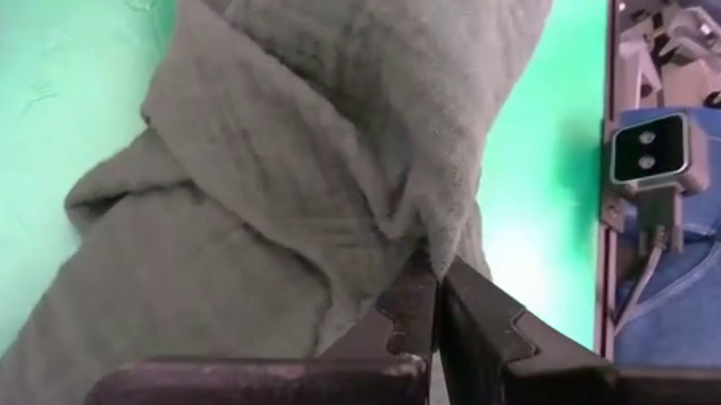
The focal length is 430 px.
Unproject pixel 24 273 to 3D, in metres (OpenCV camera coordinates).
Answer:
(-0.094, 0.020, 0.123)

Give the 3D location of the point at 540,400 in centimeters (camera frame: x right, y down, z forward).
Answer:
(1.9, 2.1, 4.5)

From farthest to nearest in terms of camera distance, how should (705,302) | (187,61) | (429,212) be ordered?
(705,302) > (187,61) > (429,212)

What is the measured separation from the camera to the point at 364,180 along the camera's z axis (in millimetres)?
120

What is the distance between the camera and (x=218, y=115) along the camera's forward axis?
5.24 inches

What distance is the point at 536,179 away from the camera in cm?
24.6

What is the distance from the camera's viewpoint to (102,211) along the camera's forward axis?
0.14 meters

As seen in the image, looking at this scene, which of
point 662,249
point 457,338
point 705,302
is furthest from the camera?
point 705,302

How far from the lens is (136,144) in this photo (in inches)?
5.43

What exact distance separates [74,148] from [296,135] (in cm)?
7.0

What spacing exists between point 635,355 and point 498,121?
1.242 ft

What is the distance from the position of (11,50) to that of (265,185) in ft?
0.28

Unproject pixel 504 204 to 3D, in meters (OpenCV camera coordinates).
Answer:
(0.078, 0.001, 0.228)

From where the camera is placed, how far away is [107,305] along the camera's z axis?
0.12 meters

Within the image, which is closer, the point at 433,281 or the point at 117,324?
the point at 433,281

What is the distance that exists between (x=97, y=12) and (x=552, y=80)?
0.25m

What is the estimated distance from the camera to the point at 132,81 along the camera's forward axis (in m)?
0.15

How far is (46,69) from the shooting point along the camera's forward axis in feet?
0.45

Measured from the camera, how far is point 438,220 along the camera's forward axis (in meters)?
0.10

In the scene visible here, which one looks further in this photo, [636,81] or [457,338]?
[636,81]

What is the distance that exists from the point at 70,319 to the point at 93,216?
3.1cm

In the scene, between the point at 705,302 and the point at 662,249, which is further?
the point at 705,302
